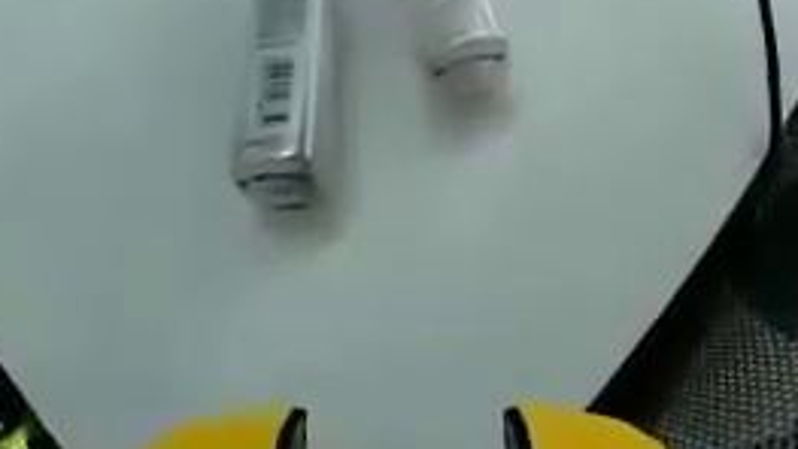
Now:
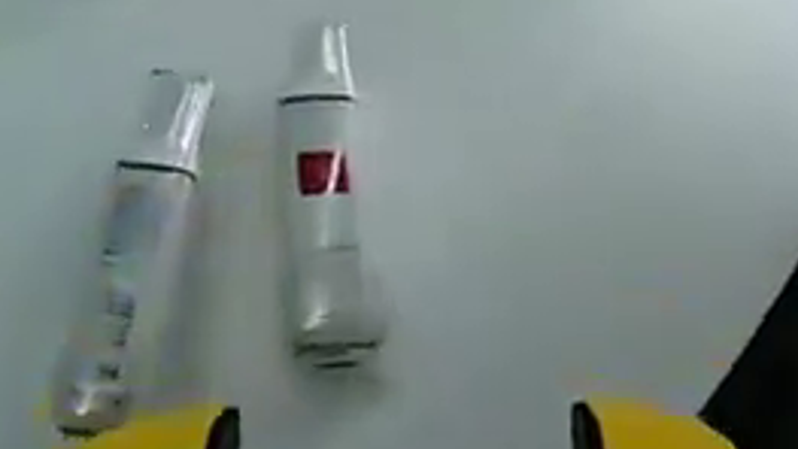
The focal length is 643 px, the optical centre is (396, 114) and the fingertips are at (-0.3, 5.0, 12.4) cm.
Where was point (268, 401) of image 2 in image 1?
[413, 138]
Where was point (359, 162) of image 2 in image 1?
out of view
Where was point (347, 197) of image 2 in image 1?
out of view
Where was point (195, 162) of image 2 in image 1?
out of view
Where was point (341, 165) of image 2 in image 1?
out of view
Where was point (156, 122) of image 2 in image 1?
out of view
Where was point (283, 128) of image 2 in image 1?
out of view
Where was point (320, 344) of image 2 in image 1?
[454, 61]
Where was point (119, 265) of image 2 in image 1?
[275, 43]
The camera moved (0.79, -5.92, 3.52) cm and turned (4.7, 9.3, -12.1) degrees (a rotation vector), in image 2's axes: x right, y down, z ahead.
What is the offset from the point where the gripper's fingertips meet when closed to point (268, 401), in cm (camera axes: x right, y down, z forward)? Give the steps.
Same point in image 1: (413, 138)
Lens distortion: too large to triangulate
Estimated depth ≈ 16.8 cm
Right of the camera ≈ -3.7 cm
Down from the camera ≈ 8.2 cm
From the fingertips = (right, down, depth) - fingertips = (-3.7, 8.2, 16.8) - (-0.3, 5.0, 12.4) = (-3.4, 3.2, 4.4) cm
Is that point where the fingertips would close? no
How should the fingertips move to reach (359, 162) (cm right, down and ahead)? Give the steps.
Same point in image 1: out of view, so can't triangulate
Estimated depth ≈ 22.6 cm
Right of the camera = (x - centre x) * depth / focal length = (359 - 396) * 22.6 / 643 = -1.3 cm
Down from the camera = (y - centre y) * depth / focal length = (162 - 114) * 22.6 / 643 = 1.7 cm
From the fingertips = (right, down, depth) - fingertips = (-1.3, 1.7, 22.6) - (-0.3, 5.0, 12.4) = (-1.0, -3.3, 10.2) cm
Is that point where the fingertips would close? no
